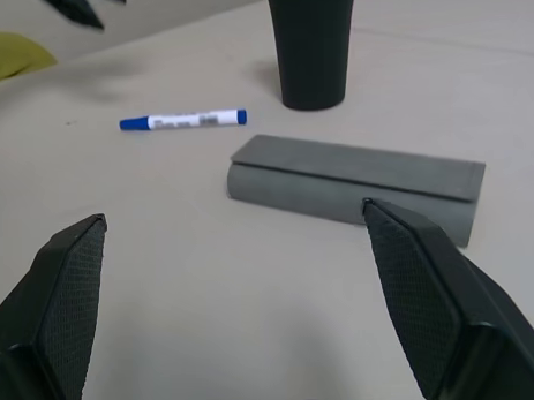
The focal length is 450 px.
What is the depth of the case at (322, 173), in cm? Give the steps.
Actual size ≈ 15.2 cm
Endpoints: (233, 155), (476, 206)
Size in pixels = sqrt((476 - 233)^2 + (206 - 155)^2) = 248 px
Distance = focal length * actual size / size in pixels = 450 * 15.2 / 248 = 27.6 cm
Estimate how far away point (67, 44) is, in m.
1.077
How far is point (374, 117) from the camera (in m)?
0.394
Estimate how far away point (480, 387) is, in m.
0.081
